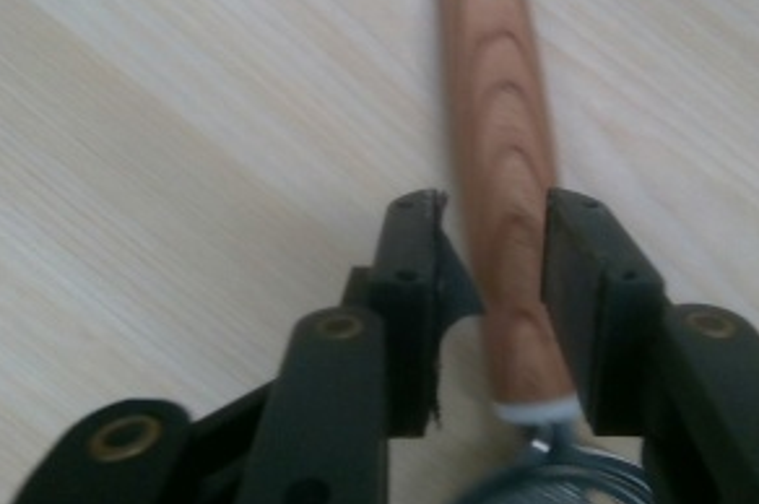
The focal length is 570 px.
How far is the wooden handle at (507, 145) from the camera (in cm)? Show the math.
Real span ≈ 2.4 cm
Edge pixels: (454, 153), (550, 139)
Span in pixels = √((550 − 454)² + (153 − 139)²) = 97 px
Depth = focal length × real span ÷ span in pixels = 570 × 2.4 ÷ 97 = 14.1 cm
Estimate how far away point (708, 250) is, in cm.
14.9
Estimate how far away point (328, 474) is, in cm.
4.9
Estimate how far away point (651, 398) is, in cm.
7.5
